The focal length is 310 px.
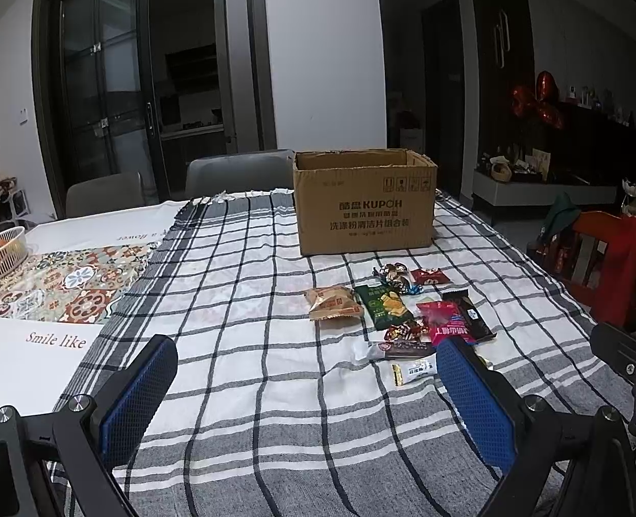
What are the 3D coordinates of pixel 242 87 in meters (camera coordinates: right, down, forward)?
(-0.417, -0.952, 1.528)

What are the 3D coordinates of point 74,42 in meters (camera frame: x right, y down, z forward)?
(-1.523, -1.348, 1.153)

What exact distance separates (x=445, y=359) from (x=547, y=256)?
0.678 metres

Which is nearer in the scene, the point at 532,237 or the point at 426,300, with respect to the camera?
the point at 426,300

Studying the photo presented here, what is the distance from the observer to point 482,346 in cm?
32.5

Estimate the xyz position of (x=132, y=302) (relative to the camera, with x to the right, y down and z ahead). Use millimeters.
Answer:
(-293, 73, 432)

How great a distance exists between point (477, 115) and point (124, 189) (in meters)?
2.693

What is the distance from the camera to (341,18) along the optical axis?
1.252 m

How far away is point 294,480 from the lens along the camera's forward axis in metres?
0.208

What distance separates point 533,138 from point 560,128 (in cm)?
31.7

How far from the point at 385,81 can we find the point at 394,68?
95.15 inches

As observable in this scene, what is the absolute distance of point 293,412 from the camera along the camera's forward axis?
27.1 cm

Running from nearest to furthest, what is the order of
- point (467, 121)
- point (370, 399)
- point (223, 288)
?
1. point (370, 399)
2. point (223, 288)
3. point (467, 121)

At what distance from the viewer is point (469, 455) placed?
210 millimetres

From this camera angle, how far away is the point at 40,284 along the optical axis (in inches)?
19.13

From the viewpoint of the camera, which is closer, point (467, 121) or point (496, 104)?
point (496, 104)

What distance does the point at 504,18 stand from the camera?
67.79 inches

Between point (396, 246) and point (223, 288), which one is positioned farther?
point (396, 246)

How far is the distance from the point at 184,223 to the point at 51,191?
1.674 metres

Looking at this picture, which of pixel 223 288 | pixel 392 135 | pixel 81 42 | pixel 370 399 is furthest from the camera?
pixel 392 135

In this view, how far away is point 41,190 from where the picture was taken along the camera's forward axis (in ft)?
4.823

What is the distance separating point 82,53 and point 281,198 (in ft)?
5.832

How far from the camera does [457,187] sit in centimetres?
292.4
